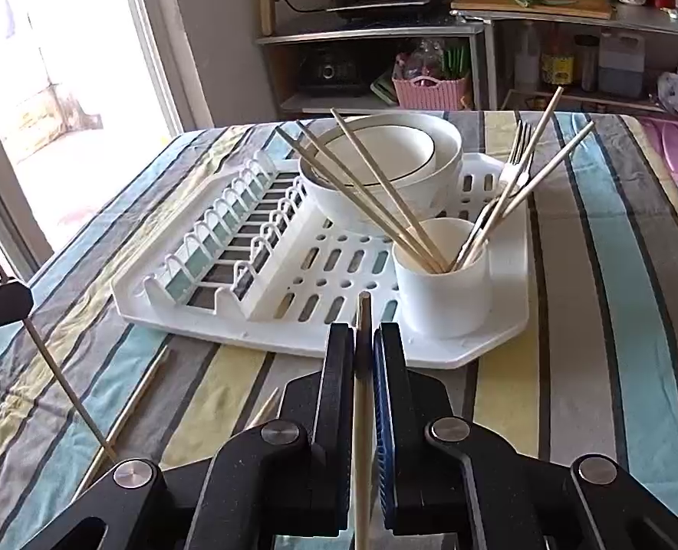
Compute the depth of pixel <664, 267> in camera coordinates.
34.1cm
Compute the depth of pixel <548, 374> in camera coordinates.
30.1cm
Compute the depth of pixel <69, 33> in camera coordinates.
244.2cm
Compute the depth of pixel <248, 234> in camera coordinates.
48.8cm
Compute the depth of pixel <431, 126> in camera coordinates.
44.4cm
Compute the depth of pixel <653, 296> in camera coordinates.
32.2cm
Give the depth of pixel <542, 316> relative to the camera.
34.1cm
